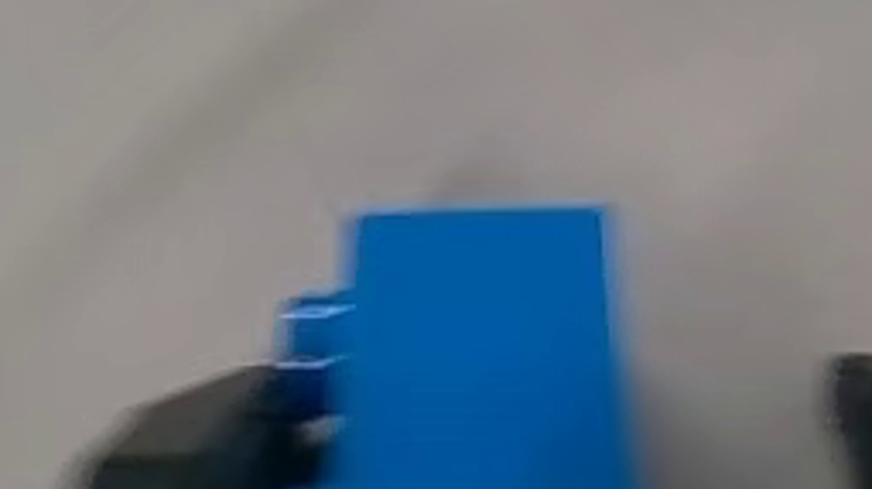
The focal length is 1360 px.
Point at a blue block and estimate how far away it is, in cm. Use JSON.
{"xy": [470, 453], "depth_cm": 8.8}
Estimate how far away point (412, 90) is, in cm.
12.3
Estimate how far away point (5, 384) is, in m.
0.103
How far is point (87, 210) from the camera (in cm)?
11.3
